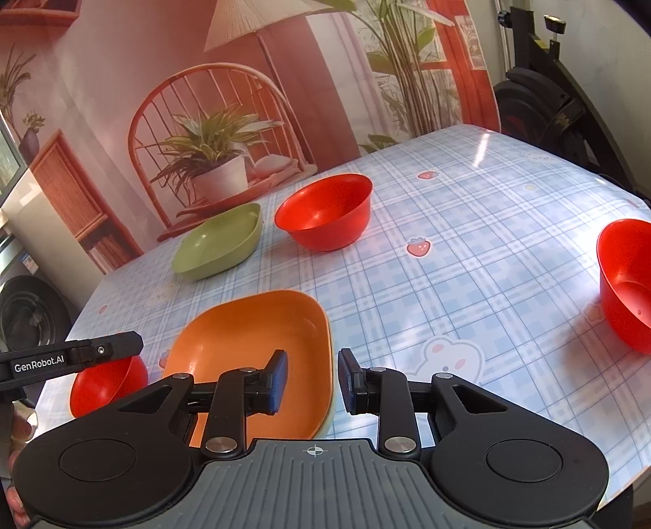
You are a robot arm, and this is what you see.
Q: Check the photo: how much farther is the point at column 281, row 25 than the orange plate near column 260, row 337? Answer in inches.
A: 7.9
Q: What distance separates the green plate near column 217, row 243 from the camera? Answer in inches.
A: 18.8
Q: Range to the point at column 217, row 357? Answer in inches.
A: 10.5
